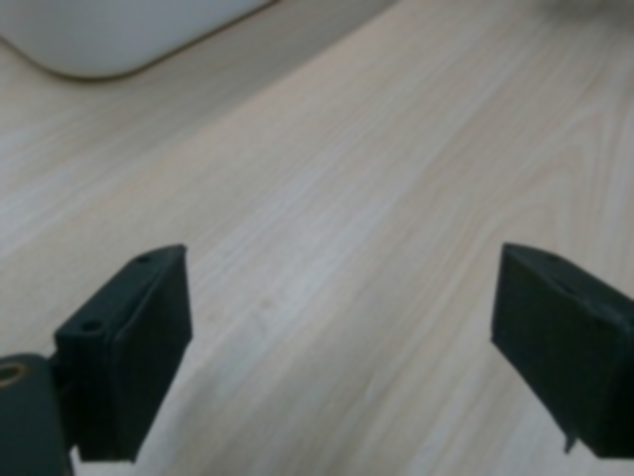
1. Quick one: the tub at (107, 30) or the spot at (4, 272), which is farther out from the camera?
tub at (107, 30)
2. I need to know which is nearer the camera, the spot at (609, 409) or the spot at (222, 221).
spot at (609, 409)
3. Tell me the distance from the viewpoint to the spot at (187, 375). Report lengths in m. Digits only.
0.122
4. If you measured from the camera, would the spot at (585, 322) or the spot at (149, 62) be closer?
spot at (585, 322)
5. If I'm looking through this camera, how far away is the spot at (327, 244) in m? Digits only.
0.153
